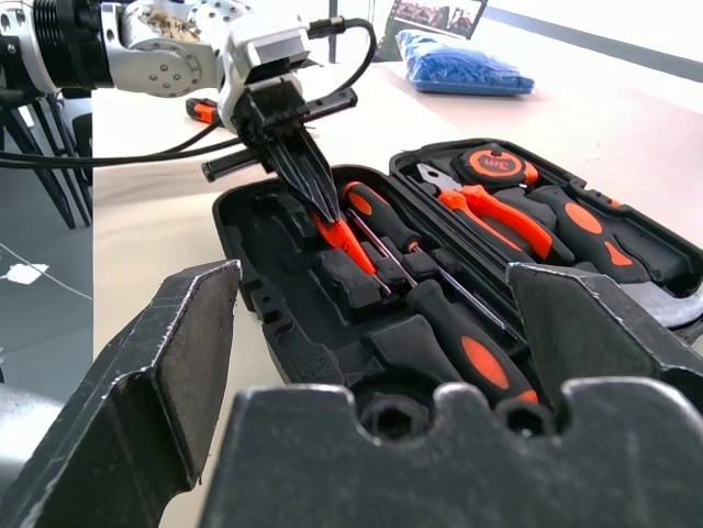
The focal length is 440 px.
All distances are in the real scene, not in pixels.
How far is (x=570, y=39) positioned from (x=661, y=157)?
0.526 metres

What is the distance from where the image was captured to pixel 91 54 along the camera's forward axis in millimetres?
291

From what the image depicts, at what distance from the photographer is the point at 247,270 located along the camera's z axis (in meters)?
0.256

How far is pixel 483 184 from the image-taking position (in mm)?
361

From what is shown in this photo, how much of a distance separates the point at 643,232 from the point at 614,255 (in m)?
0.053

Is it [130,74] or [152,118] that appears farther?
[152,118]

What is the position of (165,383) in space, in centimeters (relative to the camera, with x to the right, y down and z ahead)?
(-2.6, 1.7, 6.0)

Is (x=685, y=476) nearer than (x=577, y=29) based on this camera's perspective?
Yes

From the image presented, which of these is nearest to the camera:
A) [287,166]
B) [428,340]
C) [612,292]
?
[612,292]

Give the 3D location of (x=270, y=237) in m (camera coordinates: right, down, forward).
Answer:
(-0.055, -0.018, 0.311)

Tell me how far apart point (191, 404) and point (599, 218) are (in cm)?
33.9

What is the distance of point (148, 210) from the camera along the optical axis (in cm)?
34.2

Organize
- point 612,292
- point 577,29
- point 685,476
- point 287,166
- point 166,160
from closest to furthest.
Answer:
point 685,476, point 612,292, point 287,166, point 166,160, point 577,29

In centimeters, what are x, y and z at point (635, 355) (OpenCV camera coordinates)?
(4.1, 1.3, 6.1)

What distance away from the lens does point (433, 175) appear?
37.1 cm

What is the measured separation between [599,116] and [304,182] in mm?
491

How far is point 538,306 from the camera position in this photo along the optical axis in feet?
0.295

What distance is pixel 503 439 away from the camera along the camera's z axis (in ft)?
0.149

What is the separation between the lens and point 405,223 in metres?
0.322

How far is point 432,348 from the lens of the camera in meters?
0.220

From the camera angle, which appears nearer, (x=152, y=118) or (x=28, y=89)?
(x=28, y=89)

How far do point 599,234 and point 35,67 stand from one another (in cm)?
40.1

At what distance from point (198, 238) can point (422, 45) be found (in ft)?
1.498
